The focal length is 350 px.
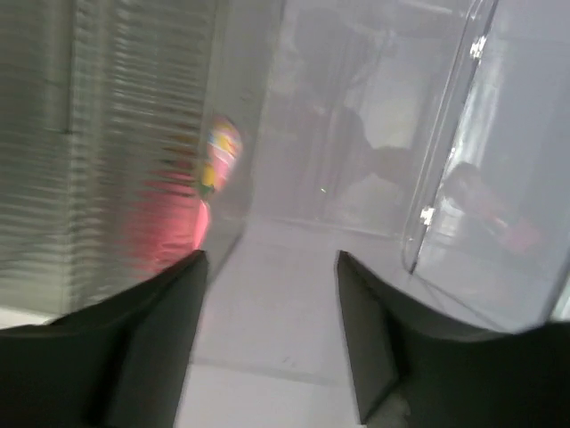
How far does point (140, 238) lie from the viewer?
0.478 feet

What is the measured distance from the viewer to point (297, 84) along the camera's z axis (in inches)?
12.45

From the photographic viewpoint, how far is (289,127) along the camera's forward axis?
0.325 m

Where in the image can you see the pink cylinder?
(208, 191)

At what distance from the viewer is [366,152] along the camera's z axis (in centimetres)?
32.1

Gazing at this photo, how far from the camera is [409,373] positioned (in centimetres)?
6.4

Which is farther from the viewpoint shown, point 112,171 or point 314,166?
point 314,166

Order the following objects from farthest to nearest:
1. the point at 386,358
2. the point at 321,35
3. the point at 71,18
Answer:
1. the point at 321,35
2. the point at 71,18
3. the point at 386,358

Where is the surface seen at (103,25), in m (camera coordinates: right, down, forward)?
(-0.065, -0.070, 0.124)

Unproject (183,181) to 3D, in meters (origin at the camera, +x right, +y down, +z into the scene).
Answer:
(-0.041, -0.015, 0.141)

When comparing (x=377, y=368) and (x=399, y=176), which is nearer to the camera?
(x=377, y=368)

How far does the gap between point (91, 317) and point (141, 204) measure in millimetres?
72

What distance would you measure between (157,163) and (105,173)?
0.021 metres

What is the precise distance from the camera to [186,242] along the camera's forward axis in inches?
5.86

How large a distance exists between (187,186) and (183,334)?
5.8 cm

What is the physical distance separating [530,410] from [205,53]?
0.133 metres

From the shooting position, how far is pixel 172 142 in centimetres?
13.5

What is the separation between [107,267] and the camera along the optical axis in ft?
0.486
